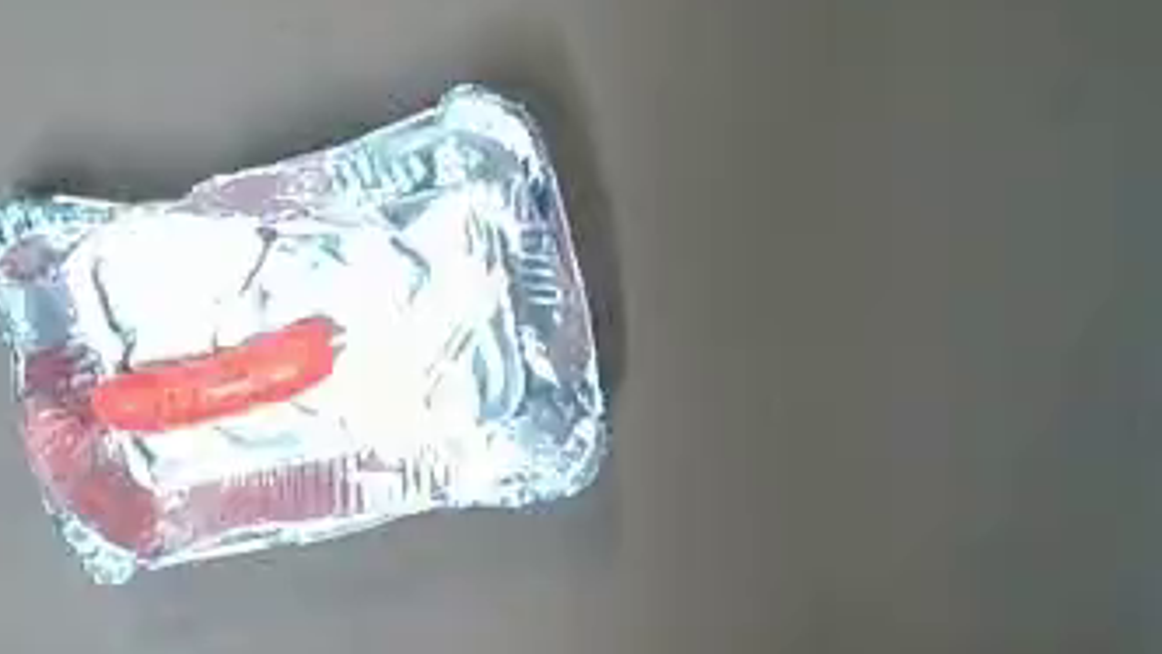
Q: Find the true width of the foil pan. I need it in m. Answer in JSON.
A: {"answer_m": 0.146}
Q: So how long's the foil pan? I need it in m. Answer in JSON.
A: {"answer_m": 0.226}
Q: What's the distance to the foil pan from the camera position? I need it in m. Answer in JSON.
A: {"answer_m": 0.552}
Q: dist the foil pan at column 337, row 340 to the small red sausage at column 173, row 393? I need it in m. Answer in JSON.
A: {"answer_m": 0.071}
